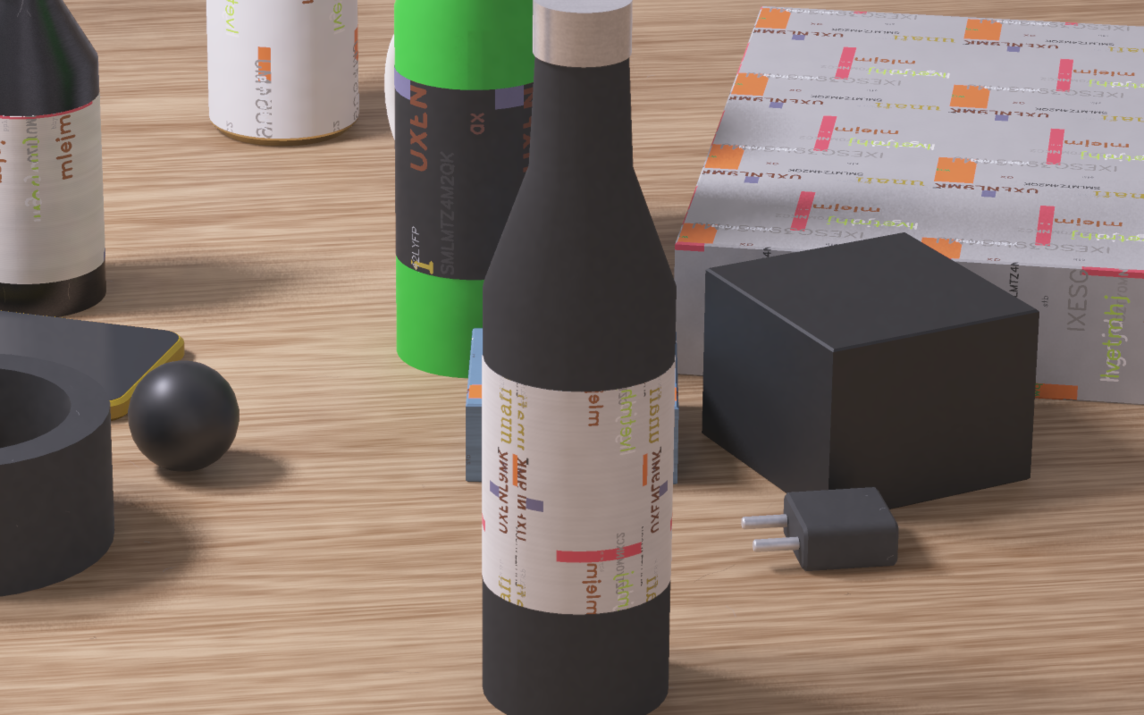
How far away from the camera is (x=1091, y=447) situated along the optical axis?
153.5 centimetres

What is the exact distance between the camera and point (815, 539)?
1426 millimetres

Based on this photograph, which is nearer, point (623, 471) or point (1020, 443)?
point (623, 471)

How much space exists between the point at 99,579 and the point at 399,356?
0.730 feet

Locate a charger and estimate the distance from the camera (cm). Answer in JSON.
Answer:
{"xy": [832, 529], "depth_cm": 142.7}

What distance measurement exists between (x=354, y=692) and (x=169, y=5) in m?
0.743

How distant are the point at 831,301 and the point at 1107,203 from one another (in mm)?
179

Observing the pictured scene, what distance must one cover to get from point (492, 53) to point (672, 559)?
21.8 centimetres

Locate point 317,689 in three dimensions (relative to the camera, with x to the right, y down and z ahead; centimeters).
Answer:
(-8.2, 10.7, 134.7)

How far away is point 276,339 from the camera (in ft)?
5.335

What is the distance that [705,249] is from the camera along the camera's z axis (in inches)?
62.00

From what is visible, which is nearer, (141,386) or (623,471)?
(623,471)

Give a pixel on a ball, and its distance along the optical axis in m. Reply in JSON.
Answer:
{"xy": [183, 416], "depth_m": 1.483}

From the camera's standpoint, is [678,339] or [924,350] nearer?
[924,350]

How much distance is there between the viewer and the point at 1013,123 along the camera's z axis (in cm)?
170.6

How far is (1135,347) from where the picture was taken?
5.130 ft

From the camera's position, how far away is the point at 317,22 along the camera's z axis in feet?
5.956

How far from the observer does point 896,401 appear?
1466 mm

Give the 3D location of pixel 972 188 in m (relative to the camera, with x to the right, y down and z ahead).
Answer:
(0.156, -0.066, 1.634)
